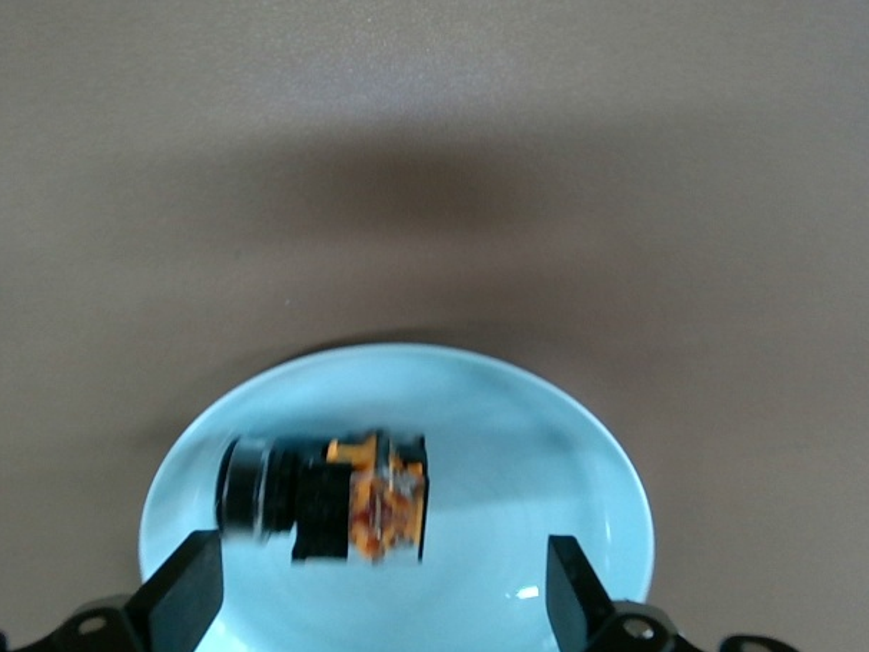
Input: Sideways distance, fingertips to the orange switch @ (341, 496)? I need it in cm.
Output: left by 1.6 centimetres
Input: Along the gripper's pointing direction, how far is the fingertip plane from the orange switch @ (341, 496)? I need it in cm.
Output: 1.5 centimetres
